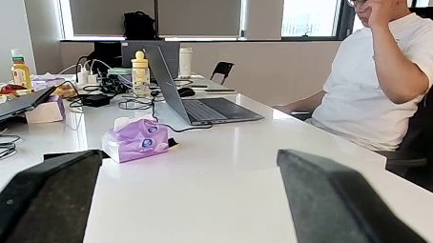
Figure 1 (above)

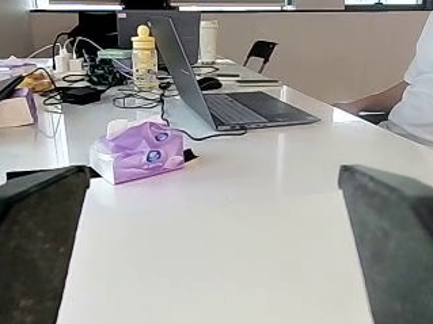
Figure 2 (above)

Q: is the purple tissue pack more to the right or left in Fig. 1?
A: Left
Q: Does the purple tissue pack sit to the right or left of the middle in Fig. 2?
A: Left
